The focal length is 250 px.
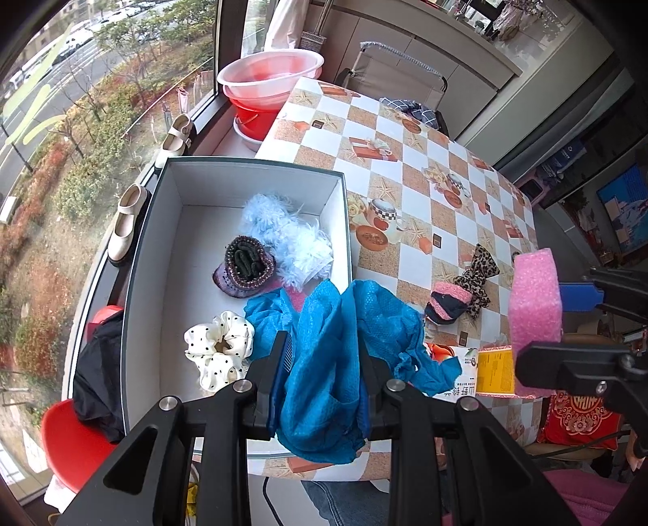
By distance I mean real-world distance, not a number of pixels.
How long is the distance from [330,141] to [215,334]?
0.38 meters

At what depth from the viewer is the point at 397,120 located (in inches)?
18.70

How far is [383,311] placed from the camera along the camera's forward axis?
5.26 inches

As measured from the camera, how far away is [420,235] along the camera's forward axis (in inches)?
15.54

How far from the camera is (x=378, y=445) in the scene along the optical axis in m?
0.27

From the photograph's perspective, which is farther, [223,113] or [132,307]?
[223,113]

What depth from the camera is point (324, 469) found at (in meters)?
0.24

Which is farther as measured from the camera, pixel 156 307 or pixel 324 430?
pixel 156 307

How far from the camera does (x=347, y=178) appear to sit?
0.39 metres

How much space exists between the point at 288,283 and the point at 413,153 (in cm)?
40.4

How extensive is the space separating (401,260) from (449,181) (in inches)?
10.52

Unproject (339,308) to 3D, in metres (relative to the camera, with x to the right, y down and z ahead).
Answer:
(0.009, 0.014, 0.105)

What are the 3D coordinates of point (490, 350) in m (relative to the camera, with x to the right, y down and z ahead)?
(0.264, 0.114, 0.303)

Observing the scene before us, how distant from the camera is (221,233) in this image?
12.02 inches

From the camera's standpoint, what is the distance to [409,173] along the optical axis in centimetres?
43.7

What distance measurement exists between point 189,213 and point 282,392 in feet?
0.99

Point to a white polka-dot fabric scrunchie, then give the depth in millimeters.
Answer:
(221,348), 207 millimeters

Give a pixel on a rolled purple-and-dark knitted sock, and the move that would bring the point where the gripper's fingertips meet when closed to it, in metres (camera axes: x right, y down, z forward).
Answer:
(245, 269), offset (-0.071, -0.041, 0.106)

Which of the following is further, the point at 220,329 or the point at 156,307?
the point at 156,307
